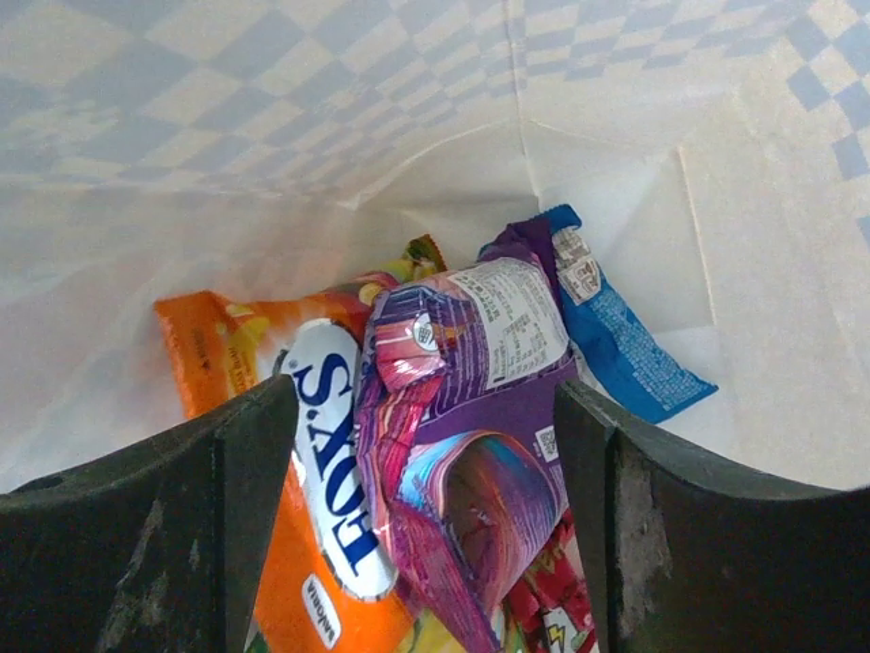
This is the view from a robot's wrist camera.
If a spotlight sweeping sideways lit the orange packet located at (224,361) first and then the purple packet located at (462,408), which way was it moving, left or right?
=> right
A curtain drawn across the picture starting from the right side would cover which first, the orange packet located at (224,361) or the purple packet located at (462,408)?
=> the purple packet
